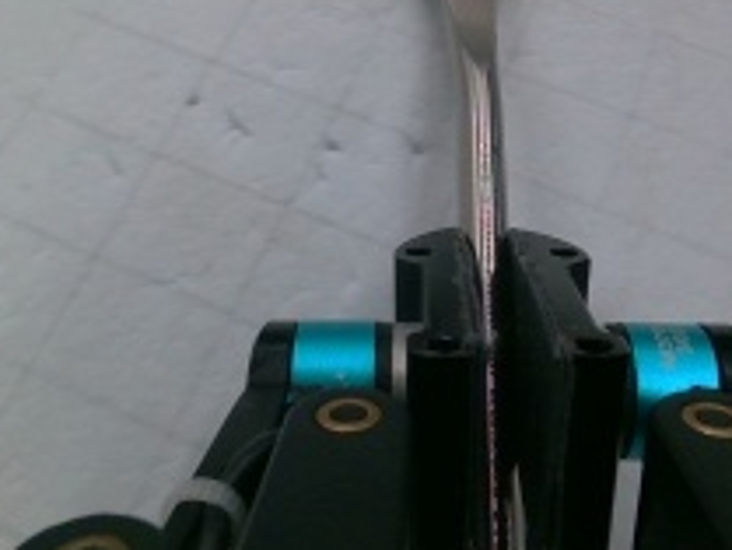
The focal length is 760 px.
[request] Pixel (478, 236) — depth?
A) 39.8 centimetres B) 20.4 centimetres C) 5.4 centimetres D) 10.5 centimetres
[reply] D
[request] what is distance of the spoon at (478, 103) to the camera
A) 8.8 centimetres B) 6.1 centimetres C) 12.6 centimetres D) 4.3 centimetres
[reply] C
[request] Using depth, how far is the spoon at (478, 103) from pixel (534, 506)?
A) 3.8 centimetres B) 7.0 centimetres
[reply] B
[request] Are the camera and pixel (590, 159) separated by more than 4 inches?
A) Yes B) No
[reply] A
